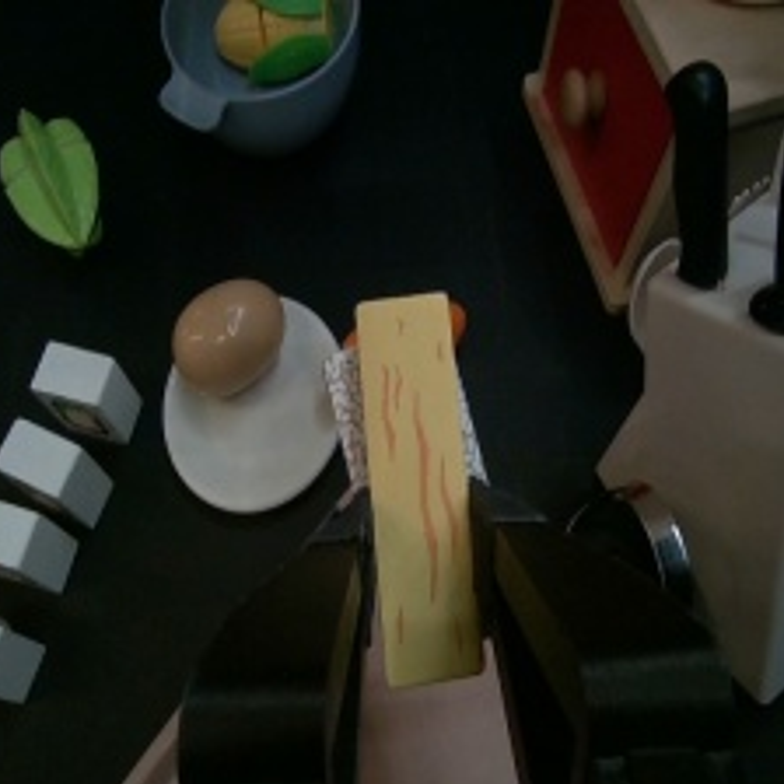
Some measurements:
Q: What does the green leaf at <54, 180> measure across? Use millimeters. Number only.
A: 54
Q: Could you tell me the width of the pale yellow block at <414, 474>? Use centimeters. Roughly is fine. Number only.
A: 2
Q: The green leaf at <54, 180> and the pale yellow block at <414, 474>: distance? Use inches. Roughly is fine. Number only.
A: 12
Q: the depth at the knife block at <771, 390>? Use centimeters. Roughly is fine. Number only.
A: 18
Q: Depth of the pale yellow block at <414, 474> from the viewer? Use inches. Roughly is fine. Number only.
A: 5
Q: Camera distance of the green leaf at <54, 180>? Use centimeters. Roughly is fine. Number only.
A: 31
